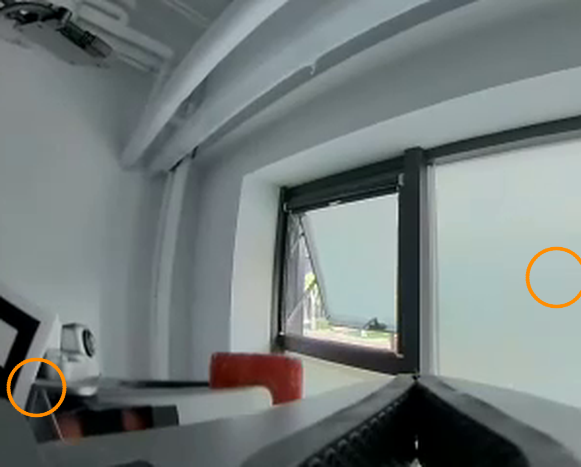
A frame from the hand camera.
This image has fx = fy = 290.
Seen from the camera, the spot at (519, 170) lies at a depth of 0.80 m.
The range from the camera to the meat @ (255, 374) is 0.19 m.
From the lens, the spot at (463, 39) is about 0.70 m away.
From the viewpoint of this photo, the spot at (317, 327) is 1.74 m away.
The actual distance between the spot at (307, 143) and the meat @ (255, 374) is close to 1.15 m.
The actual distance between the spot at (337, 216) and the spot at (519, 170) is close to 0.96 m.
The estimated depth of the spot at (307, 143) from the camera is 1.24 m.
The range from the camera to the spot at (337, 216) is 1.57 m.
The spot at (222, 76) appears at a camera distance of 1.30 m.
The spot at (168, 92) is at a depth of 1.30 m.
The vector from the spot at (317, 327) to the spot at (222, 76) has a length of 1.40 m.
